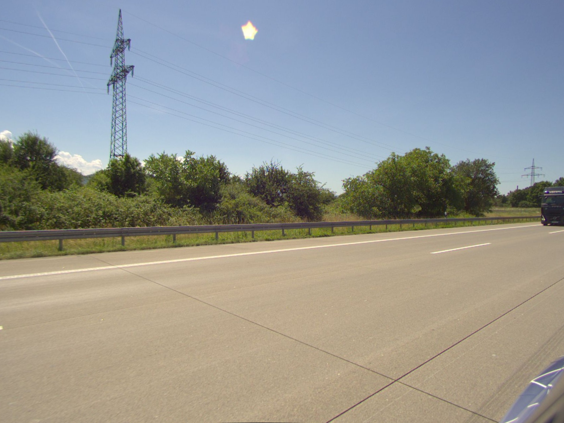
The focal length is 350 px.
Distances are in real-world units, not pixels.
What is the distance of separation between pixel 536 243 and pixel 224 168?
21618mm

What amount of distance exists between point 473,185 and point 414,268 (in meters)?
48.0

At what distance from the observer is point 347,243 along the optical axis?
14703 millimetres

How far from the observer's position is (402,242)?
15497 millimetres

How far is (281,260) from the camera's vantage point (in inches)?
384

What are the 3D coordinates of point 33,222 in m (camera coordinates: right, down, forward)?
(-12.26, 0.51, 16.56)

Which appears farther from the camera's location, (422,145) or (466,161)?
(466,161)

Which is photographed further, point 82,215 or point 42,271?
point 82,215

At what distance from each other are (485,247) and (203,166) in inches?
714

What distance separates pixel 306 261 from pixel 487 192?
60318 mm

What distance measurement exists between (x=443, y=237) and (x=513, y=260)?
7956 millimetres

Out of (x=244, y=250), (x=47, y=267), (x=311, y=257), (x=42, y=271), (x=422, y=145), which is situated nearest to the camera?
(x=42, y=271)

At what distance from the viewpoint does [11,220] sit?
16.1 metres

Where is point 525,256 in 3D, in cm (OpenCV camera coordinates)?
(753, 134, 1137)

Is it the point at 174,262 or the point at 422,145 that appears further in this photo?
the point at 422,145

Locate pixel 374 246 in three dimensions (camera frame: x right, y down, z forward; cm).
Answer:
(355, 129, 1379)

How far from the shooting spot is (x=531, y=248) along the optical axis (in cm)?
1338

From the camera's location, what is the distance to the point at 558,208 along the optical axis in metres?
36.4

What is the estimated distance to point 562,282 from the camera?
7.35 meters

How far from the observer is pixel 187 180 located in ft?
84.6

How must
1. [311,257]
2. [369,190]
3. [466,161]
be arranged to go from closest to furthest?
[311,257]
[369,190]
[466,161]

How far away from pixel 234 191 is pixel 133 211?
811cm

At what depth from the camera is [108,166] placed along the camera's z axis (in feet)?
105
